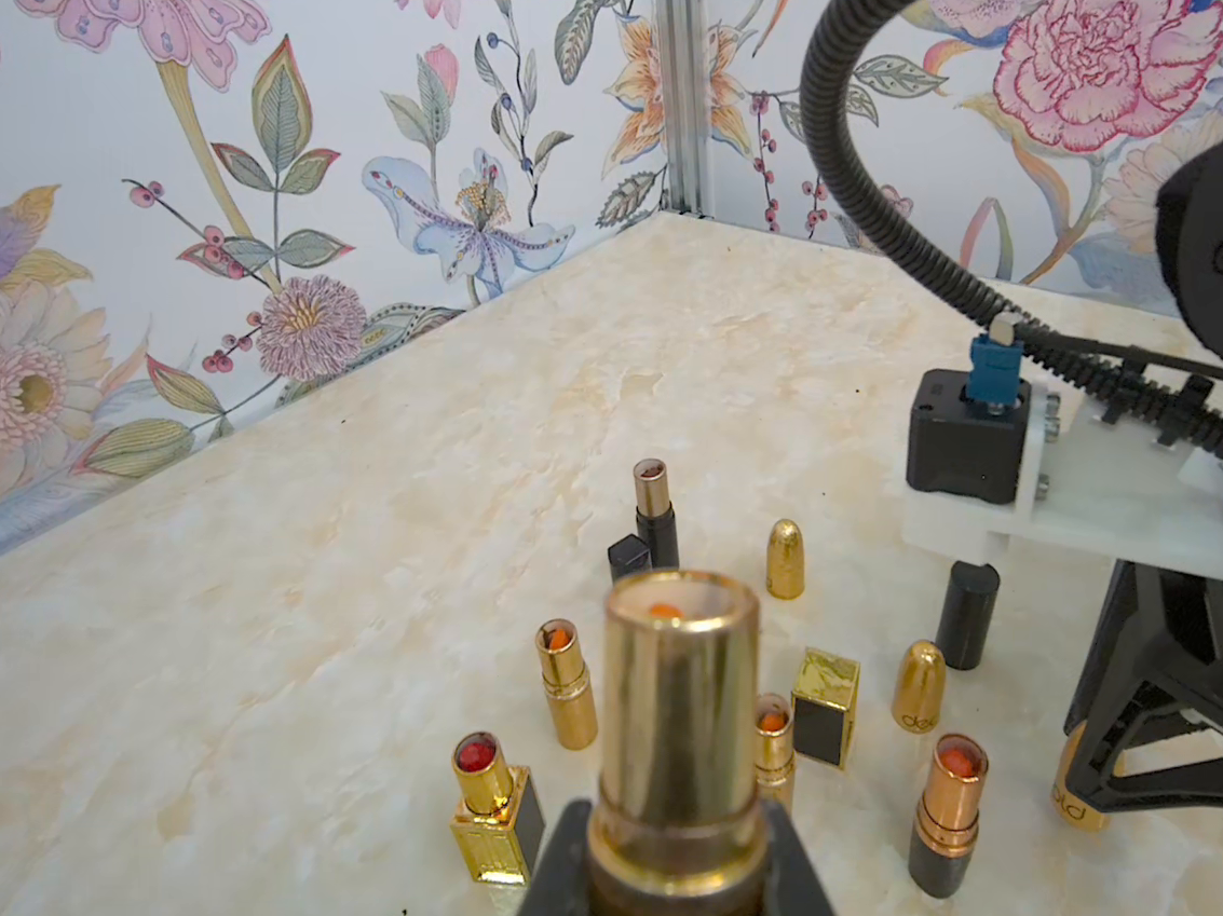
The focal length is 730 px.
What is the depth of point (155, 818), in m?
0.304
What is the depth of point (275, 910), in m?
0.273
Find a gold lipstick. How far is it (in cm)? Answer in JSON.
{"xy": [676, 830], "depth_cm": 7.2}
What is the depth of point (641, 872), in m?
0.073
